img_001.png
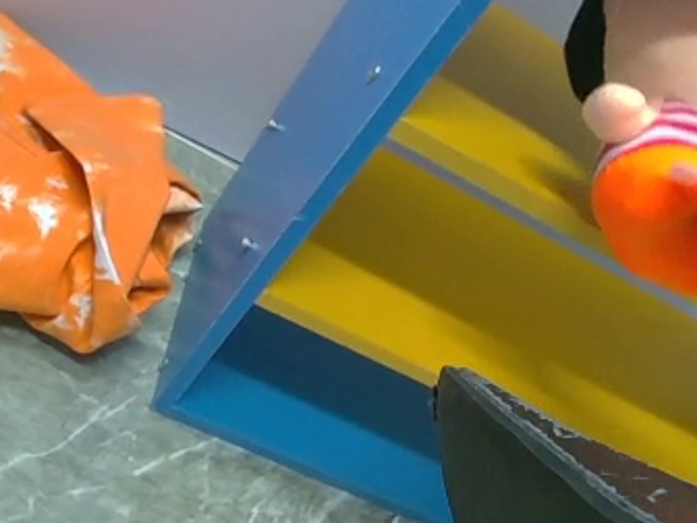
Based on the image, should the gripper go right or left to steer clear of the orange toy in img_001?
left
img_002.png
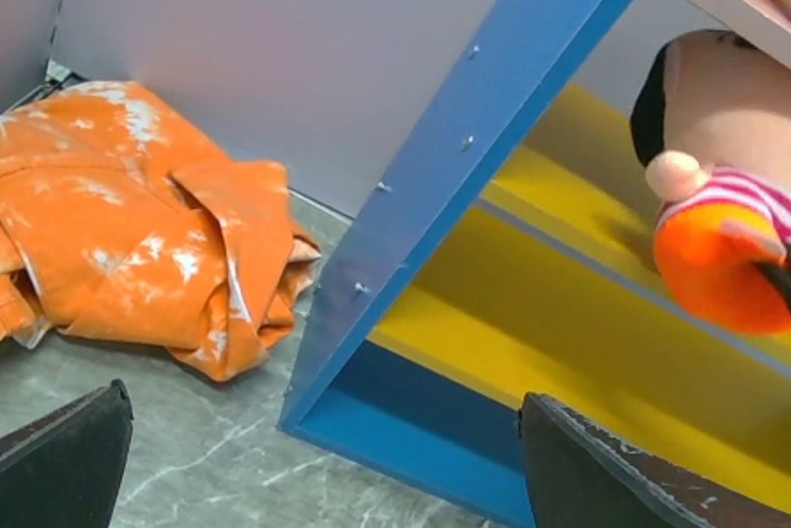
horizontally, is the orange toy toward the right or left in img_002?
right
